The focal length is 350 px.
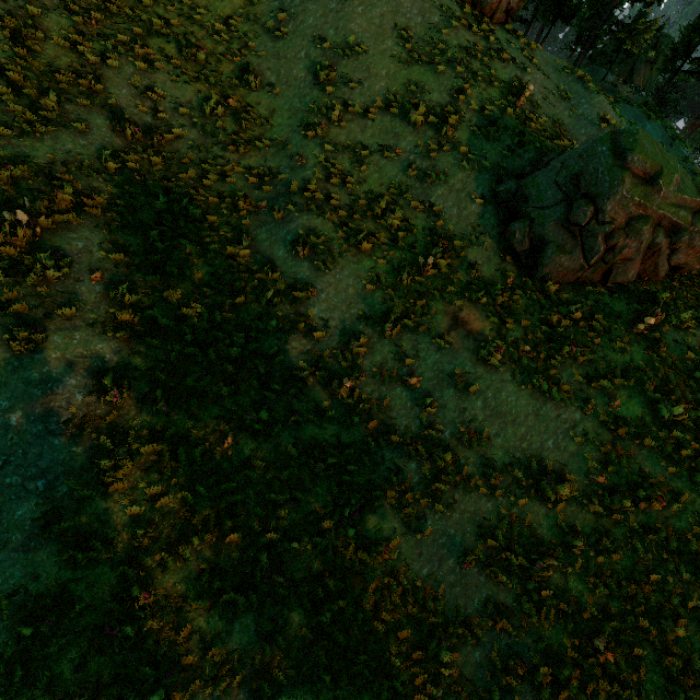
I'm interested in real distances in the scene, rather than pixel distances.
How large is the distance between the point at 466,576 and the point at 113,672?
6922 millimetres

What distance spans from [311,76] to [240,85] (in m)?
2.22

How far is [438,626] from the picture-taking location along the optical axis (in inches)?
298

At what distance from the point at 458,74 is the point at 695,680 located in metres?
16.9

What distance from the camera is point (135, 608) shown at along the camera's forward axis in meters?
5.99

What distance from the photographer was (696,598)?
7.82 meters

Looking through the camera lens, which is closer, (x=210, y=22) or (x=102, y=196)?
(x=102, y=196)

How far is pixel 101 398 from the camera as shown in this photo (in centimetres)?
642

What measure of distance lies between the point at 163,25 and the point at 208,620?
15.0 m

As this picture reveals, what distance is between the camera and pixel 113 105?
9055 millimetres

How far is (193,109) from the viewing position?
9.96 m

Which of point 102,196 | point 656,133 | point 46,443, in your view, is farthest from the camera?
point 656,133

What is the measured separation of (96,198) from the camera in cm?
778

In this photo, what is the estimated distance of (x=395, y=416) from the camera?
8.88 metres

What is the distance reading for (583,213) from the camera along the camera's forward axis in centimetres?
925

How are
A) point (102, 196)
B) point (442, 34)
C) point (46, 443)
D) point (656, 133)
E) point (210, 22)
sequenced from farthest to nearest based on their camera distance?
point (656, 133)
point (442, 34)
point (210, 22)
point (102, 196)
point (46, 443)

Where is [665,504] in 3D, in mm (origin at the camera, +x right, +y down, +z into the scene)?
(7389, 3624, 8195)

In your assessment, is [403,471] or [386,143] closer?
[403,471]

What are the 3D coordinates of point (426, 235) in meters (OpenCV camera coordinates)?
(2.31, -3.47, 10.62)

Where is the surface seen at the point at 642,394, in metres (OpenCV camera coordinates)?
(7.71, 1.17, 9.22)

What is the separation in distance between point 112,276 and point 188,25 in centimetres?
876

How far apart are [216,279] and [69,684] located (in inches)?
303

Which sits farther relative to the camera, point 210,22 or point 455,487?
point 210,22
